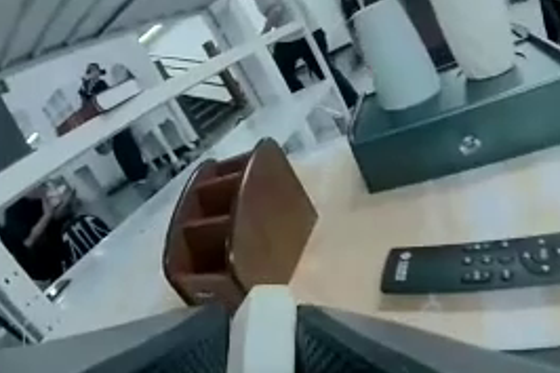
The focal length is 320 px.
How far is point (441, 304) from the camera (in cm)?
19.6
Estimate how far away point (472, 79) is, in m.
0.321
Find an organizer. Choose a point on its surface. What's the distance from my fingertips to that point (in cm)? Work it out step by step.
Where the fingertips would meet: pixel (246, 300), depth ≈ 10.7 cm
Organizer: pixel (230, 224), depth ≈ 27.0 cm
Forward = object depth - fingertip depth = 27.0 - 10.7 = 16.3 cm
Right of the fingertips ≈ -2.3 cm
Down from the fingertips ≈ 1.1 cm
Total distance = √(forward² + right² + down²) = √(16.3² + (-2.3)² + 1.1²) = 16.5 cm
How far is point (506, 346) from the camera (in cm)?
14.4
